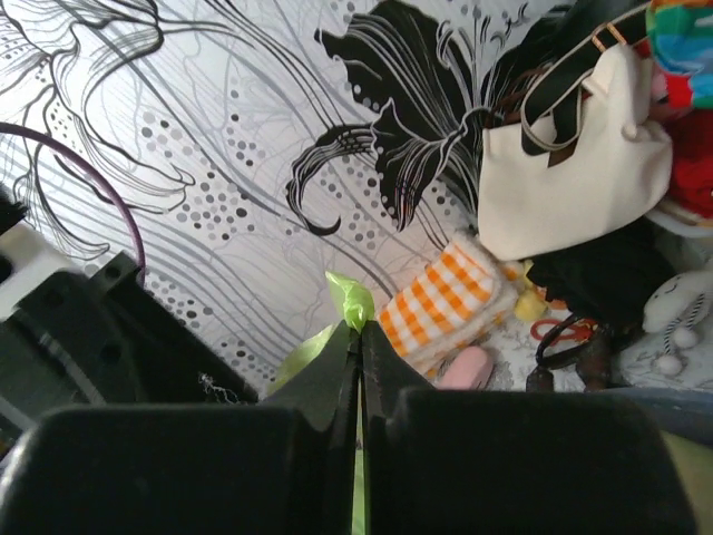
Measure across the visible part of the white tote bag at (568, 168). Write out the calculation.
Physical size ≈ 27.9 cm
Endpoints: (479, 228), (646, 118)
Apparent size = √((646 - 479)² + (228 - 118)²) = 200 px
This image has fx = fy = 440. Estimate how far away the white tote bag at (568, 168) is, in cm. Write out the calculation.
Depth = focal length · physical size / apparent size = 440 · 27.9 / 200 = 61.4 cm
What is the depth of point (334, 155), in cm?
65.7
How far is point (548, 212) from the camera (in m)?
0.597
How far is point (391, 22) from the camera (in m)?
0.590
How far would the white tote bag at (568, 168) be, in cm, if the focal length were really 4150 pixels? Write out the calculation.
Depth = focal length · physical size / apparent size = 4150 · 27.9 / 200 = 578.9 cm
